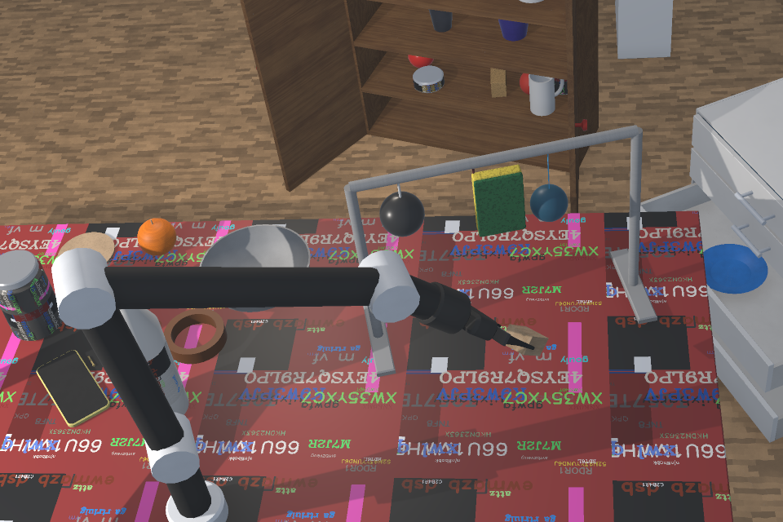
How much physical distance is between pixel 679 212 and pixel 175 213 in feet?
5.462

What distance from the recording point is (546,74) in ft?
10.104

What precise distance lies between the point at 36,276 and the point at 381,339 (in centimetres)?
57.6

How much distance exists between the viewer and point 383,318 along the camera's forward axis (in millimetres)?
1586

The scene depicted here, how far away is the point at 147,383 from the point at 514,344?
49.2 centimetres

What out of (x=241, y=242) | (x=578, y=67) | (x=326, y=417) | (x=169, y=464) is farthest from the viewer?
(x=578, y=67)

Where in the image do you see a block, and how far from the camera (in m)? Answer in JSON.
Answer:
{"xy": [527, 338], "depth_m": 1.696}

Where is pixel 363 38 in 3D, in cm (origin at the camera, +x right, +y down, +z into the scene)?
(-7.6, -59.6, 327.7)

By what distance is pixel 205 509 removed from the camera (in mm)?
1736

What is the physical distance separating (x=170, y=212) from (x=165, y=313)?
1.324 m

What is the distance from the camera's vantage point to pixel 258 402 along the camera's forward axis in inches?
75.44

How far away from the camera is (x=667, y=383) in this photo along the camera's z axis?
1.845m

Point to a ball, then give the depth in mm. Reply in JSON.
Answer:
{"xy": [549, 203], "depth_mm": 1801}

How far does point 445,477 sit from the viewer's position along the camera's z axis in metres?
1.774

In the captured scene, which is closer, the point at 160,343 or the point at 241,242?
the point at 160,343

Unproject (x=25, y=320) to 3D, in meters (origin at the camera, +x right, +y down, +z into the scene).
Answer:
(-0.608, 0.100, 2.029)

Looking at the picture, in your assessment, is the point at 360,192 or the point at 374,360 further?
the point at 360,192

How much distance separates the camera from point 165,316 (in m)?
2.073

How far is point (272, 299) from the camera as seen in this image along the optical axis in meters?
1.509
